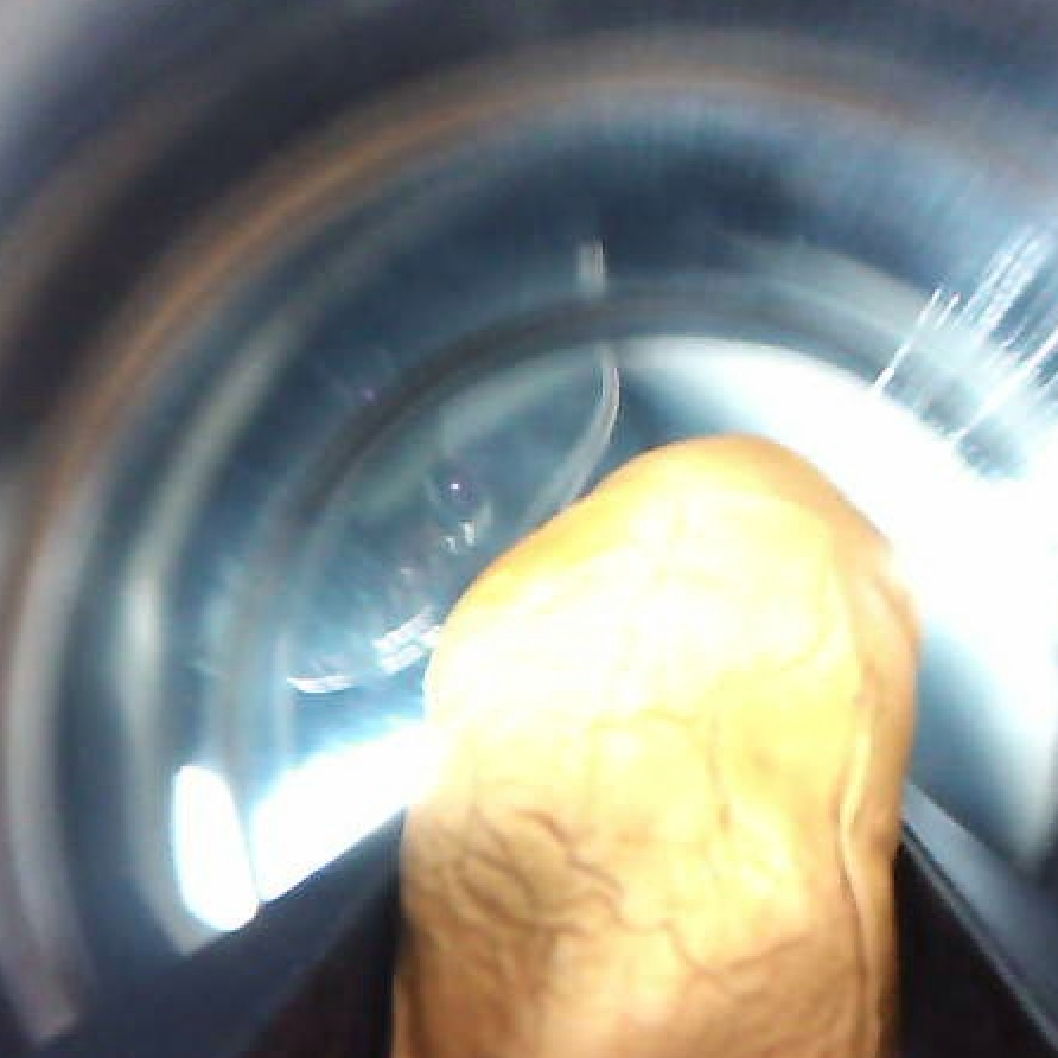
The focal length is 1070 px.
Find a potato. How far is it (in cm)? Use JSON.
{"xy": [653, 836], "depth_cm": 8.6}
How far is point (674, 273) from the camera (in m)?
0.153
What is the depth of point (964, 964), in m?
0.091
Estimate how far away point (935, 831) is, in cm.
10.9
